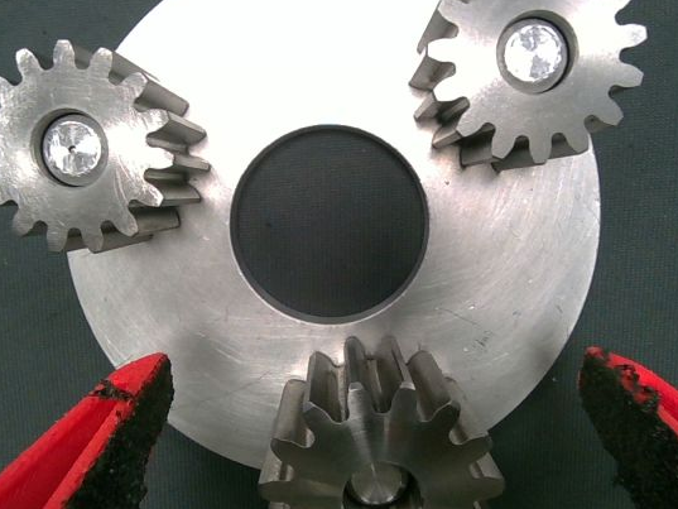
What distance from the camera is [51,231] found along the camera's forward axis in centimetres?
9.7

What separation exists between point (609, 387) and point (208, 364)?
9.3 cm

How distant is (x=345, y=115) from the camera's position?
0.119m

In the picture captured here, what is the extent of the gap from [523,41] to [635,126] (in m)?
0.056

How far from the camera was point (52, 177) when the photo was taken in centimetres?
9.7

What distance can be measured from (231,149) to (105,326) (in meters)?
0.057

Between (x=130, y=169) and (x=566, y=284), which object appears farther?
(x=566, y=284)

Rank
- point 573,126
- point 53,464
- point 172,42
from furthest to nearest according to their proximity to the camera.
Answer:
point 172,42
point 573,126
point 53,464

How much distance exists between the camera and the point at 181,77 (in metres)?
0.118

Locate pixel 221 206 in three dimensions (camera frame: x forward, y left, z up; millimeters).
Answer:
(123, 30, 12)

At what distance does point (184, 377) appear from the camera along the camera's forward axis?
129 mm

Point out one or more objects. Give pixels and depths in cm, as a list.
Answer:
- round silver disc (509, 263): 12.3 cm
- larger gear (380, 457): 10.1 cm

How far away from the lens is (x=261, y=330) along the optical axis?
128mm

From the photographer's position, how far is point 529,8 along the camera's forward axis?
9.1 centimetres

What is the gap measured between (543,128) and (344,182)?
0.052m

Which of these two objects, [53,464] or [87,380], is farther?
[87,380]

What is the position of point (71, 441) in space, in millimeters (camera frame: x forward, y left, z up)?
(73, 40, -28)

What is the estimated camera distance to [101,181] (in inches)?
3.75
